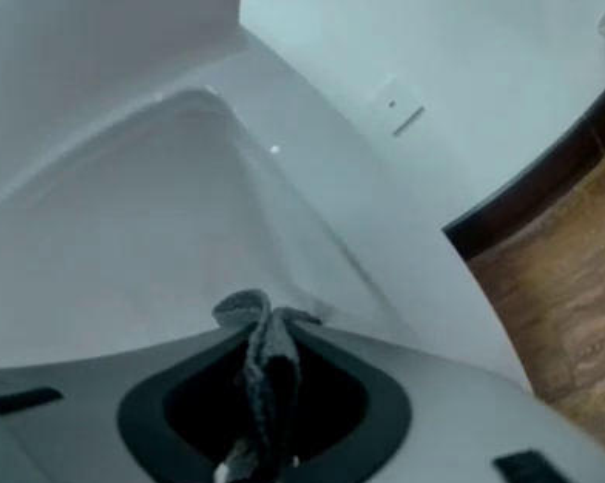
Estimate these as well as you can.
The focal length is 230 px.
Q1. What's the length of the vector from the spot at pixel (417, 94) to the spot at pixel (432, 158)? Answer in centimeters.
A1. 13.6 cm.

Q2. depth of the spot at pixel (417, 94)
Answer in centimeters.
A2. 40.6 cm.

Q3. What is the distance between the spot at pixel (473, 141) and the spot at pixel (361, 364), measured point to point? Answer in centimeters.
A3. 51.7 cm.

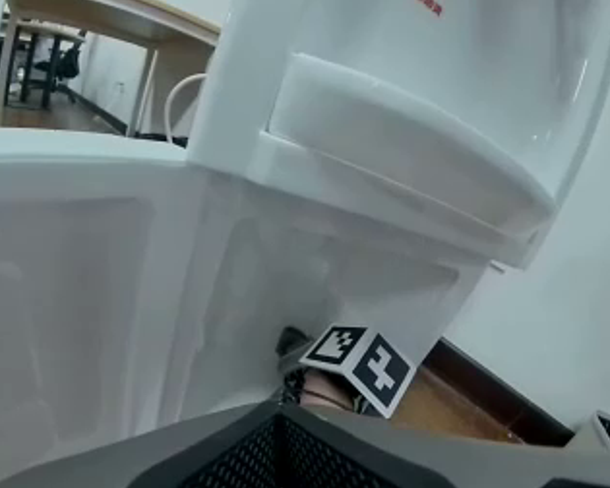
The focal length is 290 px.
Q4. What's the length of the vector from the desk near (107, 6) to the spot at pixel (457, 233)? Answer in centimeters.
A4. 125.2 cm.

Q5. depth of the desk near (107, 6)
Answer in centimeters.
A5. 72.7 cm.

Q6. What is the distance between the spot at pixel (101, 204) and the spot at pixel (438, 186), measured point to point? Answer in centimeters.
A6. 15.0 cm.

